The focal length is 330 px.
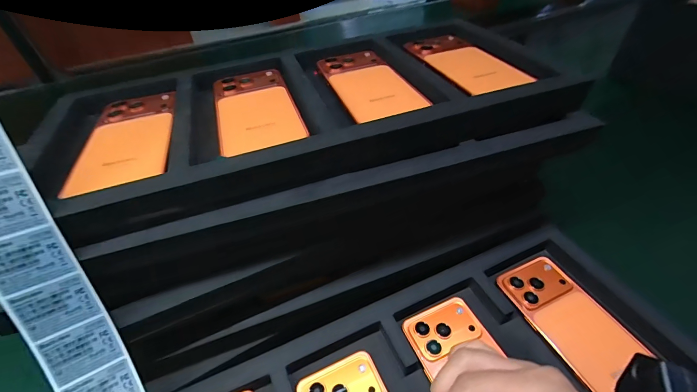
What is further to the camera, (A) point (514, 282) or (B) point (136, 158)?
(A) point (514, 282)

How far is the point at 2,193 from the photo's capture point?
19.6 cm

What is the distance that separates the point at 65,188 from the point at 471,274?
382 mm

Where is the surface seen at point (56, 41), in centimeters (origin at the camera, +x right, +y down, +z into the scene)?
(-89.4, -47.5, 100.2)

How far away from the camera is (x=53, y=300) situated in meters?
0.22

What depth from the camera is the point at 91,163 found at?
274mm

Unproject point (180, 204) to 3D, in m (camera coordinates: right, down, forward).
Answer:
(-0.125, 0.007, 0.242)

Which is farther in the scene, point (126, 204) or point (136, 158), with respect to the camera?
point (136, 158)

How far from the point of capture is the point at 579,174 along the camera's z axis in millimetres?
558

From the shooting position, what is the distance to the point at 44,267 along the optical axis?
0.21 meters

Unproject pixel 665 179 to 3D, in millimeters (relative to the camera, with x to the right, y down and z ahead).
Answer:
(630, -33, 651)

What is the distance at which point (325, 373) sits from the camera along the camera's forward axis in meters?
0.31

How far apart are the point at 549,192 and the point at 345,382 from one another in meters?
0.54

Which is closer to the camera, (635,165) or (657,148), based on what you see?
(657,148)

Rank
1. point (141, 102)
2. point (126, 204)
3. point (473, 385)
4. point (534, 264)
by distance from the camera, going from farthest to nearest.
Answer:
1. point (534, 264)
2. point (141, 102)
3. point (126, 204)
4. point (473, 385)

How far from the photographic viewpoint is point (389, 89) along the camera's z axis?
32.5cm

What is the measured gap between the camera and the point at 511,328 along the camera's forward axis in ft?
1.11

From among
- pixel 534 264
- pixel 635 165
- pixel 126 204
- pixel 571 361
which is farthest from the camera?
pixel 635 165

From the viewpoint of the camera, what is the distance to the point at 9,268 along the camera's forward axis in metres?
0.20

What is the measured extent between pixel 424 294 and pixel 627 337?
193 millimetres

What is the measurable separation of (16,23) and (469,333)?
1.30 m

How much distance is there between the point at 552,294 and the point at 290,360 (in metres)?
0.28

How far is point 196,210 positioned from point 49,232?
0.09m
